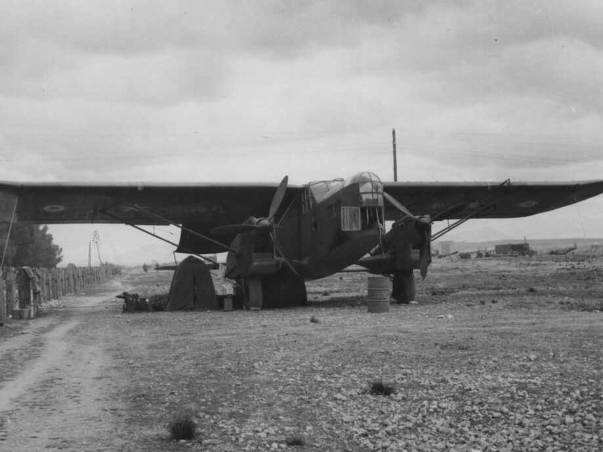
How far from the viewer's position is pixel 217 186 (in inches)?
807

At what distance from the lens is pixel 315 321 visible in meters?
15.5

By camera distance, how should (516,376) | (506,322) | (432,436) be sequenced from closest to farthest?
(432,436), (516,376), (506,322)

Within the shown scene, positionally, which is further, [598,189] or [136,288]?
[136,288]

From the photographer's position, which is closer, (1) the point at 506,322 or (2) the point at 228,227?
(1) the point at 506,322

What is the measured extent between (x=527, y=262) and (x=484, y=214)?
117 feet

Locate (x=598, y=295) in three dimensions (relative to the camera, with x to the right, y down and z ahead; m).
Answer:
(8.93, 2.09, 20.25)

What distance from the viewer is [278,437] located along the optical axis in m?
6.60

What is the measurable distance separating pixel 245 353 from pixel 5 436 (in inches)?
194

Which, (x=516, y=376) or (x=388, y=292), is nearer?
(x=516, y=376)

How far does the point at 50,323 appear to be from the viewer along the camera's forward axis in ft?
60.1

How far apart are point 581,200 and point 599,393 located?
19567 millimetres

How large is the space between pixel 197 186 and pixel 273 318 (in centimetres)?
521

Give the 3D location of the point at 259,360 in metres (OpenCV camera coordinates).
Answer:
(-0.64, 2.06, 10.31)

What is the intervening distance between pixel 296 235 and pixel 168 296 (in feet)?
15.6

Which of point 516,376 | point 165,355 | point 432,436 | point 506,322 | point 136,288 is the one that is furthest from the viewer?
point 136,288

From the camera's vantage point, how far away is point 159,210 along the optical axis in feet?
73.5

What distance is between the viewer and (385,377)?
28.4 feet

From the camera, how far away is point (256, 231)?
20.0m

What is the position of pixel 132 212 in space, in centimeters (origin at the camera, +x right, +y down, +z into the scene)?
(-579, -45, 2301)

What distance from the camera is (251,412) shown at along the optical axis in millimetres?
7483

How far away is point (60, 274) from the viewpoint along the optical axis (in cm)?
3630

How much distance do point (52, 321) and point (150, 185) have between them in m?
4.78
